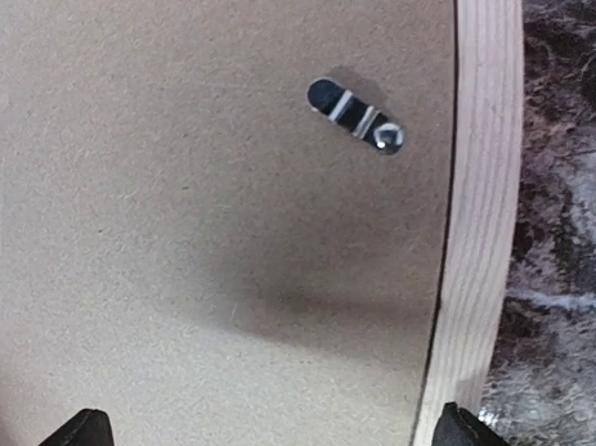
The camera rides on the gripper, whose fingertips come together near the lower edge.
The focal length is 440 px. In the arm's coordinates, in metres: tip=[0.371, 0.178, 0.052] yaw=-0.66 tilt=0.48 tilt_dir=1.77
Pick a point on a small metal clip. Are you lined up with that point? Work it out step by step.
Small metal clip: pixel (336, 103)
Going straight down, the gripper lands at: (312, 378)
Error right in the image: about 0.008 m
Error up in the image: about 0.077 m
Image right, in the arm's axes = (cos(yaw), sin(yaw)) = (cos(-0.66), sin(-0.66)) = (0.790, -0.613)
Image up, in the arm's axes = (-sin(yaw), cos(yaw)) = (0.613, 0.790)
Move = error right * image right + error up * image up = 0.008 * (0.790, -0.613) + 0.077 * (0.613, 0.790) = (0.054, 0.056) m
New position = tip + move = (0.371, 0.178) + (0.054, 0.056) = (0.425, 0.234) m
Length of the move = sqrt(0.054^2 + 0.056^2) = 0.078 m
Lined up (within 0.02 m)? 0.078 >= 0.02, so no
